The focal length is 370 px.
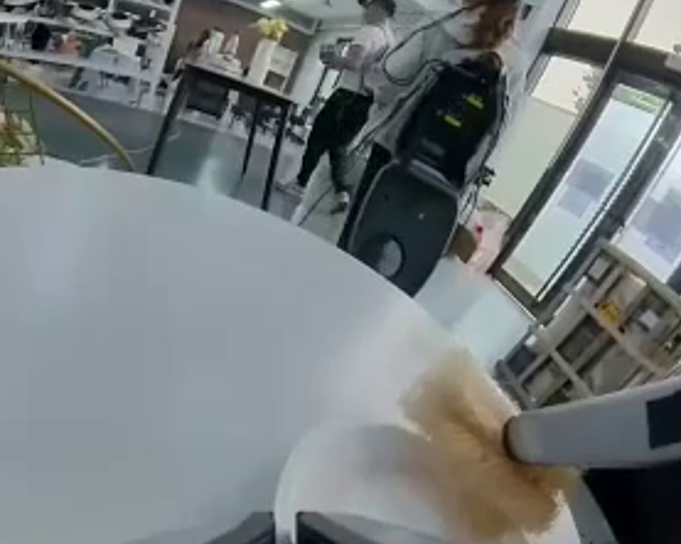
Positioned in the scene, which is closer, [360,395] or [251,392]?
[251,392]

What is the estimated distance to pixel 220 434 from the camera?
0.145 metres

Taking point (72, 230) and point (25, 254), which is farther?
point (72, 230)

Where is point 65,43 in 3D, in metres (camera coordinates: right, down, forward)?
(-2.759, -2.567, 3.053)

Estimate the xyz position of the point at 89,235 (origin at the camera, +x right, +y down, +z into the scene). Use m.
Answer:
(-0.159, -0.029, 0.207)

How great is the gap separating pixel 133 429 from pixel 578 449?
18.3 centimetres

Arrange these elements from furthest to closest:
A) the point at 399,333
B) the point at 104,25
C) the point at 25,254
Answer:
the point at 104,25
the point at 399,333
the point at 25,254

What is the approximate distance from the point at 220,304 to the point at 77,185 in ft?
0.525

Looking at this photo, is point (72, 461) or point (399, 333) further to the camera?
point (399, 333)

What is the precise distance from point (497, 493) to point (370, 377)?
0.102m

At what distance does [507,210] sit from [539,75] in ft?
4.922

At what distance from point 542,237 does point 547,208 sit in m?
0.298

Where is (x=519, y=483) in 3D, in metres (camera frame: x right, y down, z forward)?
(0.095, 0.103, 0.165)

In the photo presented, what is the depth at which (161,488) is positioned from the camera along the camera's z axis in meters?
0.111

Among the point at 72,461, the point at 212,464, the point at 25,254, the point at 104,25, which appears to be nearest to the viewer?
the point at 72,461

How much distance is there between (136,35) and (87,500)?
4.421 m

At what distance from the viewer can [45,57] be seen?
2953 mm

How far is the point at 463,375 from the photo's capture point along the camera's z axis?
18.7 cm

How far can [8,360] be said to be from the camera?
0.375 feet

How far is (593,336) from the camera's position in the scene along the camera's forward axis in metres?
1.675

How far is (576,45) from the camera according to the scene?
3.324 m

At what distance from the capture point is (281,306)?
249mm

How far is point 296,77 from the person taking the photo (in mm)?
5027
